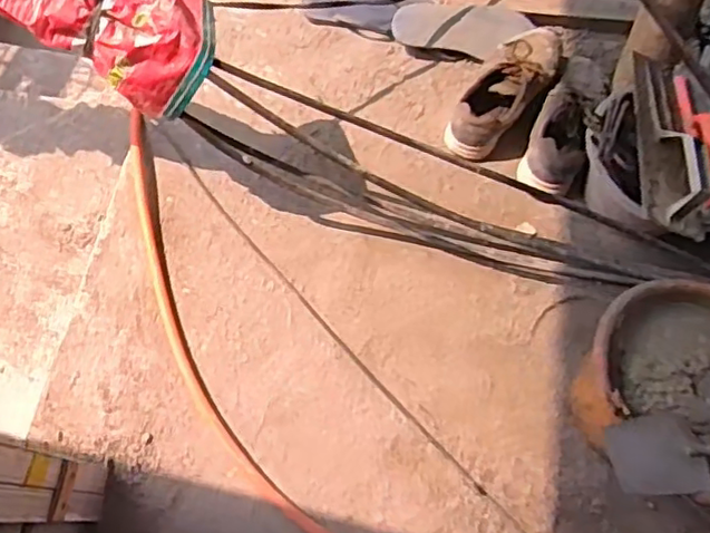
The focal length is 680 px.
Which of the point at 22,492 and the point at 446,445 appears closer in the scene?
the point at 22,492

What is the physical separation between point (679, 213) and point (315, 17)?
0.746 m

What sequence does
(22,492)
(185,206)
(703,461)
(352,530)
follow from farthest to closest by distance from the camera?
(185,206) > (352,530) > (703,461) > (22,492)

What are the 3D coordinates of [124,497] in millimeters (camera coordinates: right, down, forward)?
(-344, 341, 1005)

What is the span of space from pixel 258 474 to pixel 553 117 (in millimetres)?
767

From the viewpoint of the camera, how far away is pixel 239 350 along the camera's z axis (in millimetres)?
1121

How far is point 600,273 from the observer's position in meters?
1.174

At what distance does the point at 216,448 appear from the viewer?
1062mm

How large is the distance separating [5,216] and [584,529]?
1.179 meters

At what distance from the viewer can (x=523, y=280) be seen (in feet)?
3.938

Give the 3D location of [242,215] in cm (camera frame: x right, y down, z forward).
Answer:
(-20.3, -9.1, 119.4)

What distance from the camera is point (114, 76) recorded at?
0.888 meters

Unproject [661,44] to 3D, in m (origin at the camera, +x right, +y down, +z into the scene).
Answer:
(0.504, -0.376, 1.194)

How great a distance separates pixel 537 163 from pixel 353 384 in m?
0.490

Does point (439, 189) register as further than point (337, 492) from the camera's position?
Yes

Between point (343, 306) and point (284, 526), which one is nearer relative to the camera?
point (284, 526)

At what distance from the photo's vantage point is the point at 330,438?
3.593ft

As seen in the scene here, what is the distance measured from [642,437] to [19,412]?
3.327 feet

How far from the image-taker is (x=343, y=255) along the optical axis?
1189 mm

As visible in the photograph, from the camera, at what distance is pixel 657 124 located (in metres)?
1.101

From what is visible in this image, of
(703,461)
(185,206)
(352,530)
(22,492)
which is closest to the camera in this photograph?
(22,492)

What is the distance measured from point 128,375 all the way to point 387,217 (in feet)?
1.661

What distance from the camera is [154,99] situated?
2.994 feet
